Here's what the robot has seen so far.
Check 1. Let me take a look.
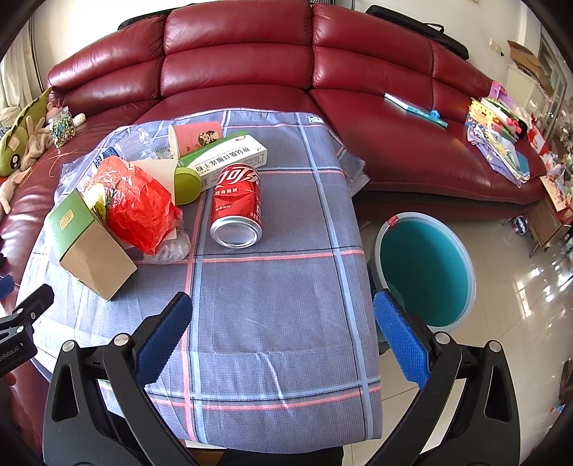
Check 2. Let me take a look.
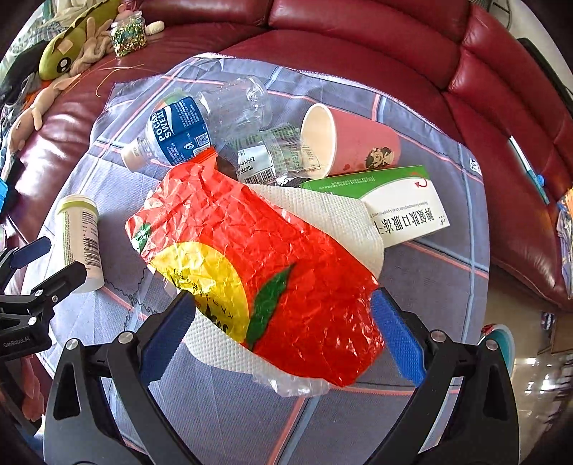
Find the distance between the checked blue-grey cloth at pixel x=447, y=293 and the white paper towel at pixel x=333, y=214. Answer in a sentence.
The real-world distance between the checked blue-grey cloth at pixel x=447, y=293 and the white paper towel at pixel x=333, y=214 is approximately 16.8 centimeters.
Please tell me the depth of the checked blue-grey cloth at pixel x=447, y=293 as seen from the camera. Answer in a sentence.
The camera sees the checked blue-grey cloth at pixel x=447, y=293 at a depth of 18.4 centimeters.
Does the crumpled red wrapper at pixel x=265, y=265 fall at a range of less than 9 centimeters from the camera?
no
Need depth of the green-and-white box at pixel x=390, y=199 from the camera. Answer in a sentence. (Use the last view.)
The distance from the camera to the green-and-white box at pixel x=390, y=199 is 17.7 centimeters.
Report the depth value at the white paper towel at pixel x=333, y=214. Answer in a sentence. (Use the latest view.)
The camera sees the white paper towel at pixel x=333, y=214 at a depth of 15.1 centimeters.
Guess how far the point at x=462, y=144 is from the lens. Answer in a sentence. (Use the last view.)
The camera is separated from the point at x=462, y=144 by 39.6 centimeters.
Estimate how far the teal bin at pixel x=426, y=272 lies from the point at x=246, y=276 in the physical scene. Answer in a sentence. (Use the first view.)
Going straight from the point at x=246, y=276 to the teal bin at pixel x=426, y=272 covers 42.3 centimeters.
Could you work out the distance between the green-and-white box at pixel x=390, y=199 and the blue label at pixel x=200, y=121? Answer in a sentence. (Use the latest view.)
The distance separating the green-and-white box at pixel x=390, y=199 and the blue label at pixel x=200, y=121 is roughly 18.3 centimeters.
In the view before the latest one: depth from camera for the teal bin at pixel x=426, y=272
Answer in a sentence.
The camera is separated from the teal bin at pixel x=426, y=272 by 42.7 centimeters.
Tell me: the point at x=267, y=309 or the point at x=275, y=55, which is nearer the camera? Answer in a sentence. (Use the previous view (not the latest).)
In the depth comparison of the point at x=267, y=309 and the point at x=275, y=55, the closer one is the point at x=267, y=309.
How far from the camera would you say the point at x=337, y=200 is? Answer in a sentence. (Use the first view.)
Seen from the camera, the point at x=337, y=200 lies at a depth of 30.9 centimeters.
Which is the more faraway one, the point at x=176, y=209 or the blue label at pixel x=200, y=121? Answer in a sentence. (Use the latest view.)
Checking the point at x=176, y=209 against the blue label at pixel x=200, y=121, the farther from the camera turns out to be the blue label at pixel x=200, y=121.
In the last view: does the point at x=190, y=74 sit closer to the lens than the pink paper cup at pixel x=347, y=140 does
no
